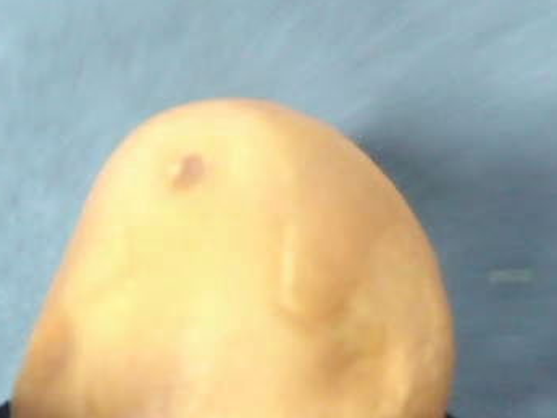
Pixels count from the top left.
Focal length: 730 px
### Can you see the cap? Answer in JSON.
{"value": false}

